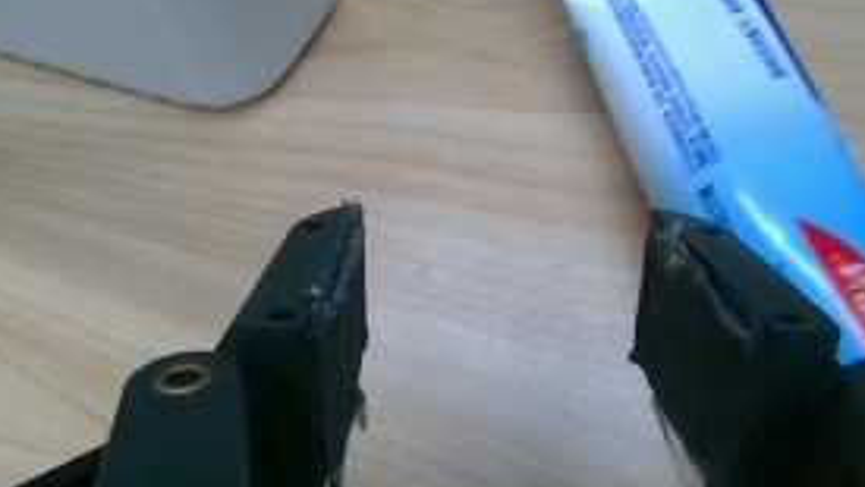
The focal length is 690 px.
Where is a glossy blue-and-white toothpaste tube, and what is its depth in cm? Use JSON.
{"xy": [725, 124], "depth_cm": 14.8}
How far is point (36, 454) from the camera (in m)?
0.146
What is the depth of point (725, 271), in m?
0.081
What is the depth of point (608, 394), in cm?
14.9
